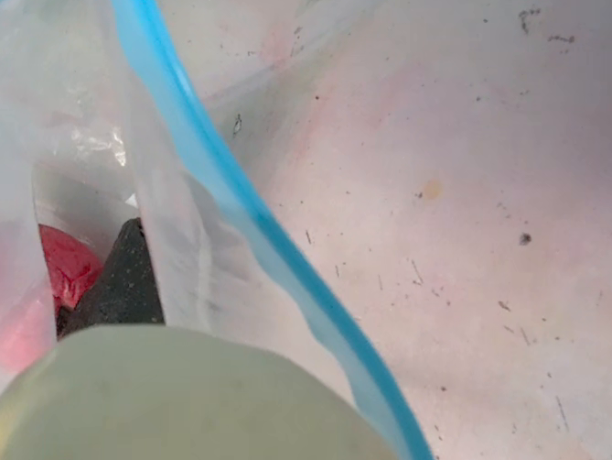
* **the surface at column 419, row 71 distance from lens:** 22.8 cm.
* **the surface at column 585, row 25 depth estimate:** 20.7 cm.
* **the surface at column 606, row 426 camera depth:** 19.6 cm.
* **measured depth of the surface at column 456, row 277:** 21.8 cm.
* **measured depth of the surface at column 367, row 280:** 23.1 cm.
* **the surface at column 427, row 359 depth from viewpoint:** 21.9 cm.
